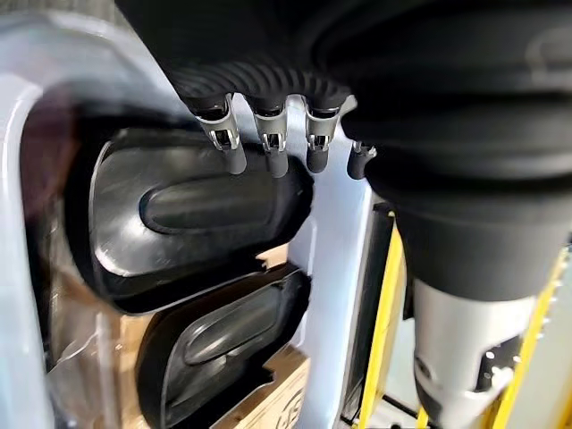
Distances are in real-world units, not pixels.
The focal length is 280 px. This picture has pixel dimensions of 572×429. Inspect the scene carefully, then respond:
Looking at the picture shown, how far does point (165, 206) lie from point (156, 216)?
0.036 ft

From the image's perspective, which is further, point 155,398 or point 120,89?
point 155,398

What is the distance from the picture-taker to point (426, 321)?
0.07m

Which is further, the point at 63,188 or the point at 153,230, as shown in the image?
the point at 153,230

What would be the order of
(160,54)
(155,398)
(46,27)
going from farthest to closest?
(155,398), (46,27), (160,54)

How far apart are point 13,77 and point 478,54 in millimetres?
152

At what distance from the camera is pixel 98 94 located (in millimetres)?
151

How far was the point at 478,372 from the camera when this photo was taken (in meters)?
0.06

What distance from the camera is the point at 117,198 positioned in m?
0.20

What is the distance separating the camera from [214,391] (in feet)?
1.03

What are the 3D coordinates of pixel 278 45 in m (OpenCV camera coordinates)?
(-0.003, -0.040, 0.060)

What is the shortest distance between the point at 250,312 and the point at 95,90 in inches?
10.99

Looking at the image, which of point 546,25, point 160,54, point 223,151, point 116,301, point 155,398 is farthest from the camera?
point 155,398

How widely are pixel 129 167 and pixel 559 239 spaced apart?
0.755 feet

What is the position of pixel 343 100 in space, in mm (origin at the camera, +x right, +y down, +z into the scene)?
(22, -56, 122)

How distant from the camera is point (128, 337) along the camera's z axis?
23.6cm

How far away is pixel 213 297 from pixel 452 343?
240 mm

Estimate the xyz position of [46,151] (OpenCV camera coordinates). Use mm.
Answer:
(-141, -45, 161)

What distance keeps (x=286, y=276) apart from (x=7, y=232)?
0.985ft

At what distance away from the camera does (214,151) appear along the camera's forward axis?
0.859ft

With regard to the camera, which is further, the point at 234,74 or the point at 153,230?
the point at 153,230

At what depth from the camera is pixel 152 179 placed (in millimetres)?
221

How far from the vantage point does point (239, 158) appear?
0.16 meters
